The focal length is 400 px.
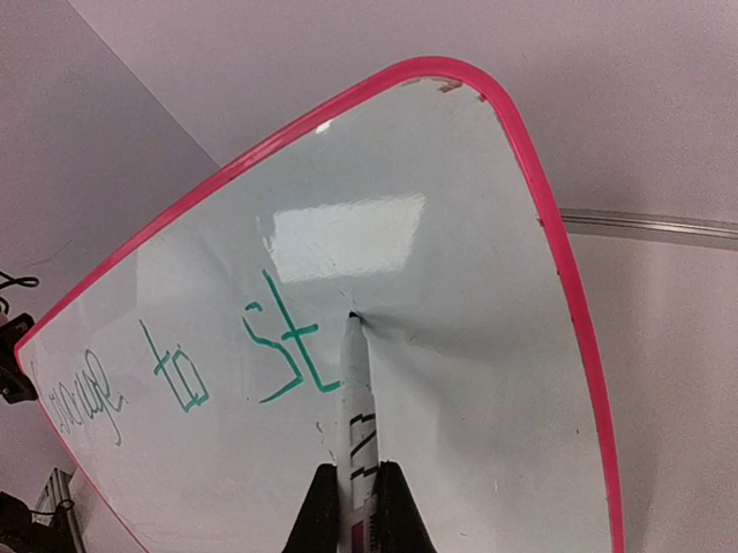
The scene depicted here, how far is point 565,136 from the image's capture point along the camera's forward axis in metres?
0.319

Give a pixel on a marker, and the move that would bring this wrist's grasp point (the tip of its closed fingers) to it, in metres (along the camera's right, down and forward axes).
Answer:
(356, 392), offset (-0.003, -0.020, 0.010)

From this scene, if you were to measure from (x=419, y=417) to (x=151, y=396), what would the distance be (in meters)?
0.150

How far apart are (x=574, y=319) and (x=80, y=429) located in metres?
0.347

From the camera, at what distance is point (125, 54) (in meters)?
0.598

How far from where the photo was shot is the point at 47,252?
0.585 metres

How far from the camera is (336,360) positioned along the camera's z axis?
5.60 inches

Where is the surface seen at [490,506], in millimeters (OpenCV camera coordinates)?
(54, 94, 139)

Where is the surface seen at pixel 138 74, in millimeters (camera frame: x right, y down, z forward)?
(-443, -408, 639)

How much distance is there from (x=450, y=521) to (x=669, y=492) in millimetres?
240

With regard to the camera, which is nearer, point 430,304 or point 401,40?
point 430,304

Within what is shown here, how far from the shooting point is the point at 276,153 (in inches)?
4.81

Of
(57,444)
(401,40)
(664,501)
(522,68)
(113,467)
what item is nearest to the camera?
(664,501)

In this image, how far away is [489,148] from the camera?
3.91 inches

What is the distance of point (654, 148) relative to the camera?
267mm

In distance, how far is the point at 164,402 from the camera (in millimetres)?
192

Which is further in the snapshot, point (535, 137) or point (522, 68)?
point (535, 137)

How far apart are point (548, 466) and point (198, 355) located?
6.03 inches
